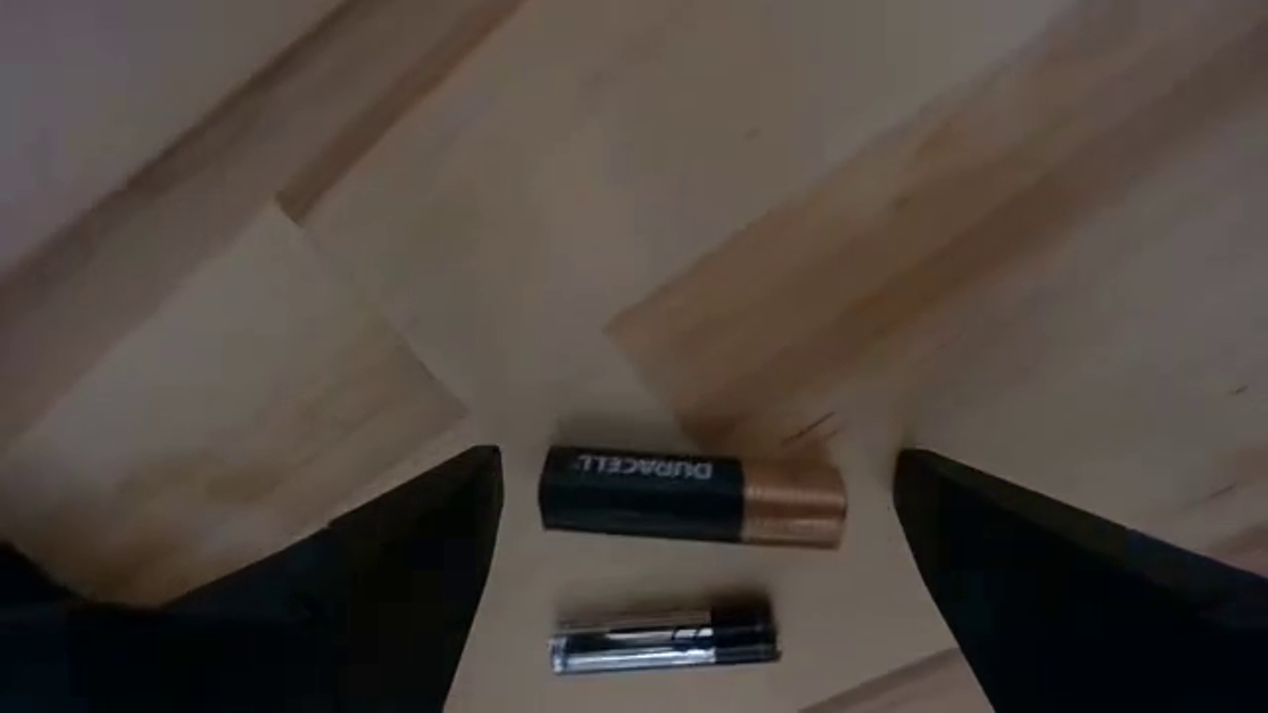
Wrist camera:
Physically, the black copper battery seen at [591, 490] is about 49 millimeters in length.
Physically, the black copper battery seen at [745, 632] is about 43 millimeters in length.
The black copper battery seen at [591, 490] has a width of 13 millimeters.
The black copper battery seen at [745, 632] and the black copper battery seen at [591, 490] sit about 42 millimeters from each other.
